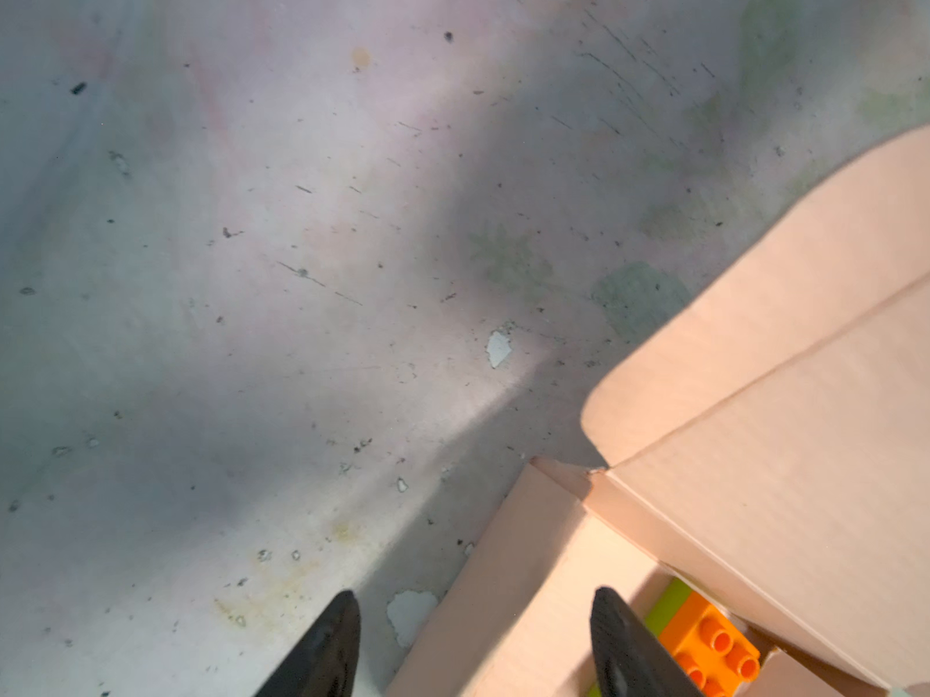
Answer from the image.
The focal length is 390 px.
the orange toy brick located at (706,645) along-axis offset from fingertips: 0.026 meters
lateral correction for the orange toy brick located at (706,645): right
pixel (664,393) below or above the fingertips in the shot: above
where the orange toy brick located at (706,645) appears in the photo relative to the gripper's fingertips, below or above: below
